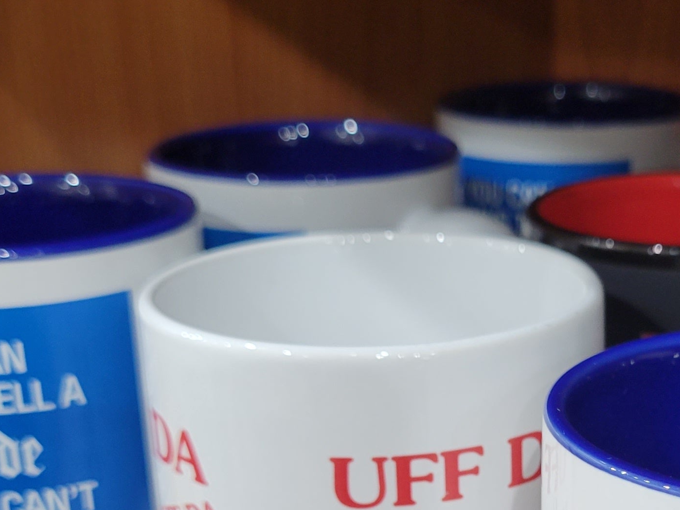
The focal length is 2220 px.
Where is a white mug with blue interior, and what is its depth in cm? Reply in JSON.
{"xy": [313, 178], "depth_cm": 51.3}
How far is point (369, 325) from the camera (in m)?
0.471
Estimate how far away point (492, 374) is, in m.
0.387
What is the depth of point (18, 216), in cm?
51.1
